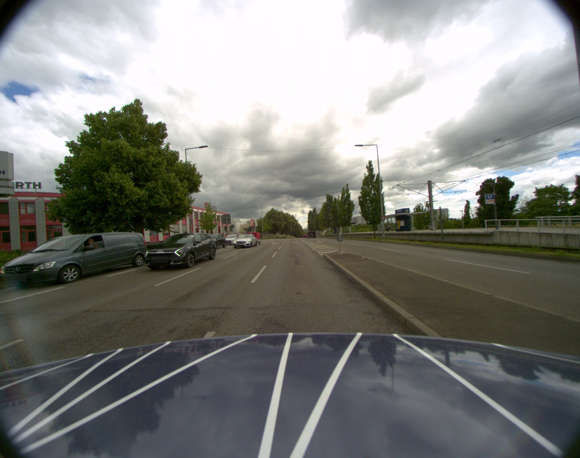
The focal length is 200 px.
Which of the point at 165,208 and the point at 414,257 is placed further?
the point at 165,208

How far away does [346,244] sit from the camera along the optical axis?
2182 centimetres

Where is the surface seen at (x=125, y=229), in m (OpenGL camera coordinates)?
(-12.99, 0.16, -15.99)

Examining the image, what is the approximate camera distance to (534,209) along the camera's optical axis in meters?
26.9

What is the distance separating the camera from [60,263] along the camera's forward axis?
23.4ft

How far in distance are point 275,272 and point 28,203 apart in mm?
35603

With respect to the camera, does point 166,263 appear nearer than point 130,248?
Yes

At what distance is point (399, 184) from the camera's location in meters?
25.7

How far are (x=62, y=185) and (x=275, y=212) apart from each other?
62.4 m

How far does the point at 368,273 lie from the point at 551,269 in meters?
6.51

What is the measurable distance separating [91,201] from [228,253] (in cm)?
897

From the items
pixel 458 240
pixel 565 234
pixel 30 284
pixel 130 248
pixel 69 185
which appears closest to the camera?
pixel 30 284

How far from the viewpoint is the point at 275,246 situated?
74.5ft

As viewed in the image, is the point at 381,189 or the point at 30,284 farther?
the point at 381,189

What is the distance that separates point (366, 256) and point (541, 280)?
6784 millimetres

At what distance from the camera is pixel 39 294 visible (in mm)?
6569

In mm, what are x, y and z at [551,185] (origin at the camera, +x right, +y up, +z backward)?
(70312, 12302, -55091)

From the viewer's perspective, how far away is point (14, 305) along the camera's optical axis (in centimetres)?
530

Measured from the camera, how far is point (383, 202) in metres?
25.4

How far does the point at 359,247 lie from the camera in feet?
58.2

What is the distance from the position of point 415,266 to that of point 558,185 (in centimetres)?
7836

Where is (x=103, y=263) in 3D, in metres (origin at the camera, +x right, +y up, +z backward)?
(-7.94, -1.36, -8.64)

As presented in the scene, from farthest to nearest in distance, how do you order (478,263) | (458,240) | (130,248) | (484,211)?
(484,211) > (458,240) > (130,248) > (478,263)
